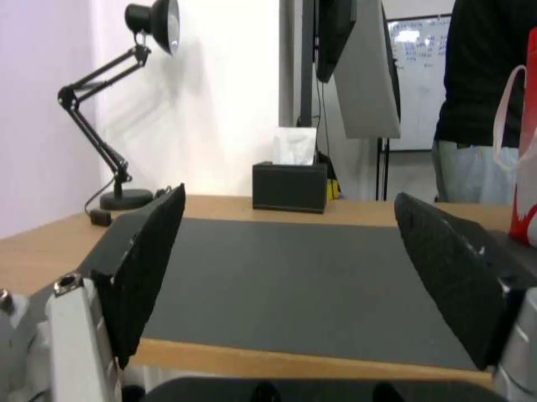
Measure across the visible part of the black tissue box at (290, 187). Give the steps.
Actual span ≈ 20.0 cm
Edges: (253, 186), (326, 188)
Span in pixels = √((326 − 253)² + (188 − 186)²) = 73 px
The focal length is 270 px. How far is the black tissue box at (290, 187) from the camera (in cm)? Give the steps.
Depth = focal length × actual span / span in pixels = 270 × 20.0 / 73 = 74.0 cm
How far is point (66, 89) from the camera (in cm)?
76.6
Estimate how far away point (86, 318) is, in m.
0.07
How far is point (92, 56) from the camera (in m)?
0.98
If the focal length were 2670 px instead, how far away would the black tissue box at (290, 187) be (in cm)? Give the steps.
Depth = focal length × actual span / span in pixels = 2670 × 20.0 / 73 = 731.5 cm
